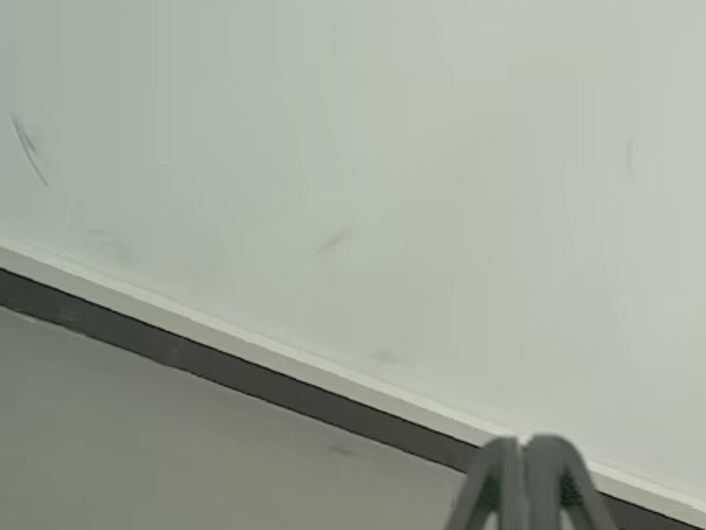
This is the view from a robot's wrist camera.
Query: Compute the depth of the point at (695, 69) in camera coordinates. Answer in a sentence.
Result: The distance from the camera to the point at (695, 69) is 59.9 centimeters.
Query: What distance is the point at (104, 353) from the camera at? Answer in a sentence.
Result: The photo places the point at (104, 353) at a depth of 81.3 centimeters.
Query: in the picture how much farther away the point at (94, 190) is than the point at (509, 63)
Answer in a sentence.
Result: Relative to the camera, the point at (94, 190) is deeper than the point at (509, 63) by 12.6 centimeters.
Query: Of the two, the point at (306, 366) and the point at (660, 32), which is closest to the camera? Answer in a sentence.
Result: Out of the point at (306, 366) and the point at (660, 32), closest to the camera is the point at (660, 32).
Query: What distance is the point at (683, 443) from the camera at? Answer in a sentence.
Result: The camera is separated from the point at (683, 443) by 74.0 centimeters.
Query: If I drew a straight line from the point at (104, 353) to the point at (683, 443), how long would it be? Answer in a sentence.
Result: Measured in 3D, the distance from the point at (104, 353) to the point at (683, 443) is 57.0 centimeters.
